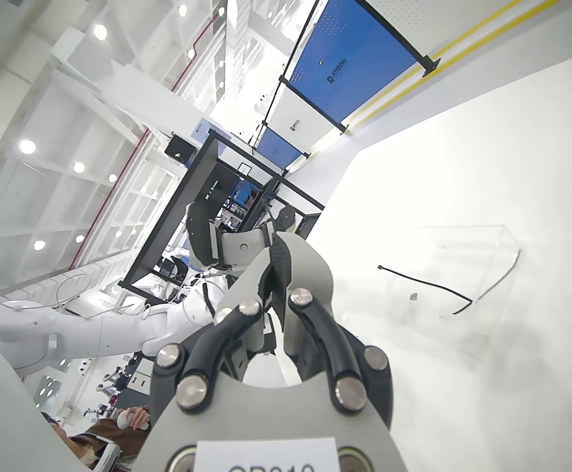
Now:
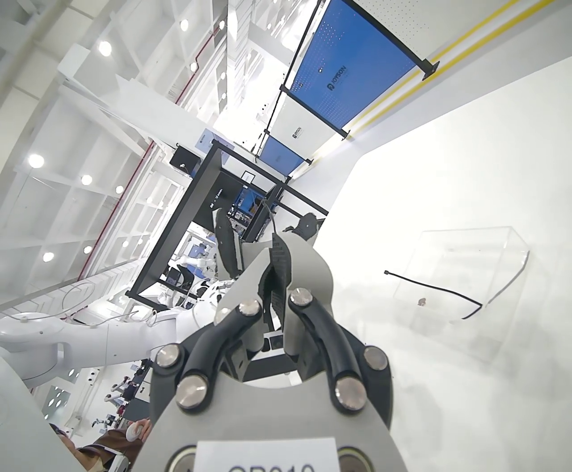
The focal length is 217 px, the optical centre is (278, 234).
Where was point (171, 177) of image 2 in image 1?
[166, 166]
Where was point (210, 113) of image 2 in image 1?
[207, 102]
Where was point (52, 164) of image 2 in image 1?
[43, 150]
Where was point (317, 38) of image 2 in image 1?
[319, 29]
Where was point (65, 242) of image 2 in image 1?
[57, 230]
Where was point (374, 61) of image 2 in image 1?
[375, 56]
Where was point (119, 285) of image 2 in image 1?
[112, 275]
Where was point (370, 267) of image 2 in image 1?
[364, 262]
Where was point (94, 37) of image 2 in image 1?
[89, 20]
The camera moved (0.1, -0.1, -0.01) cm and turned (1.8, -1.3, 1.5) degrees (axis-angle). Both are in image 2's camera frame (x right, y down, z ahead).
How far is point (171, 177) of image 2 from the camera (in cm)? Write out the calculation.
Match in image 1: (166, 166)
Lens distortion: small
With the camera's turn undone = (166, 166) rotated by (-1.8, 1.3, -1.5) degrees = (172, 177)
Shift in x = 172 - 171 = 1 px, too small to triangulate
Depth by eye ~ 444.4 cm
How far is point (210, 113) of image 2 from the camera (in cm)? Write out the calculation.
Match in image 1: (207, 102)
Lens distortion: small
With the camera's turn undone = (207, 102) rotated by (-1.8, 1.3, -1.5) degrees = (210, 114)
Shift in y = 114 - 113 = 1 px, too small to triangulate
Depth by eye ~ 473.2 cm
